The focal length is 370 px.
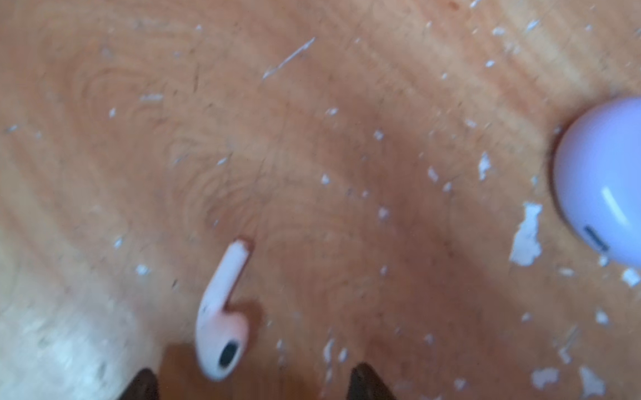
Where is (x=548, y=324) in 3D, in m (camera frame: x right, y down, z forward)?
(0.069, 0.036, 0.134)

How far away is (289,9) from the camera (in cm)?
12.0

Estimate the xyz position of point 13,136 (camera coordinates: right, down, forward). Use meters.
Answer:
(-0.089, -0.017, 0.093)

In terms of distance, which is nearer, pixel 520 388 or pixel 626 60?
pixel 520 388

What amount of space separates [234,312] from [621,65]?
159mm

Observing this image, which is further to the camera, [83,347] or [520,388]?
[520,388]

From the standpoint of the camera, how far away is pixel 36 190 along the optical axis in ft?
0.309

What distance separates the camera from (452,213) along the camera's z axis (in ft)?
0.423

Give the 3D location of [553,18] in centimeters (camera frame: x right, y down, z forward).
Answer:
(8.2, -6.2, 14.7)

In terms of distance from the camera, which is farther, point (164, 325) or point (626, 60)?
point (626, 60)

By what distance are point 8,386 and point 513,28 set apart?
189mm

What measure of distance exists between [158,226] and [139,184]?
13mm

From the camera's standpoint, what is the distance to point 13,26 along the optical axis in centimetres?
9.5

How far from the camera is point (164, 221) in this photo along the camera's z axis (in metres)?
0.103

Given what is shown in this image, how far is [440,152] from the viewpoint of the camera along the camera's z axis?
0.130m

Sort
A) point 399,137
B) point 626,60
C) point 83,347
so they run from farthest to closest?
1. point 626,60
2. point 399,137
3. point 83,347

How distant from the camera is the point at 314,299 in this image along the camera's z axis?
114 mm

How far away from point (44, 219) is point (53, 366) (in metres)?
0.037

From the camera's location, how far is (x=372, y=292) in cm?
11.9

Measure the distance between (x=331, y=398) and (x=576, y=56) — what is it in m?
0.138

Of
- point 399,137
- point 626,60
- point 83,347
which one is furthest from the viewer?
point 626,60

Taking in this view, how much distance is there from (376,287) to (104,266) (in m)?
0.080

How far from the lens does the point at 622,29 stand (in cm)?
15.4
